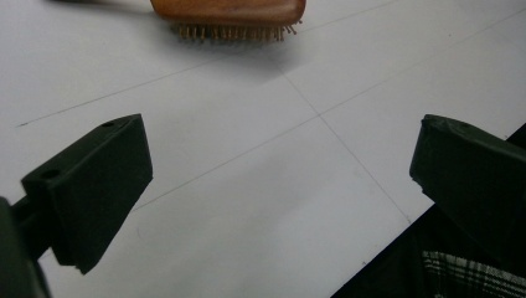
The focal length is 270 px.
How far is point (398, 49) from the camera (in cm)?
29.4
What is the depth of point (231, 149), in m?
0.20
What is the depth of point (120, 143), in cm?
7.5
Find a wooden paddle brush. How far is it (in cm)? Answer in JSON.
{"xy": [231, 20], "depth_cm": 21.4}
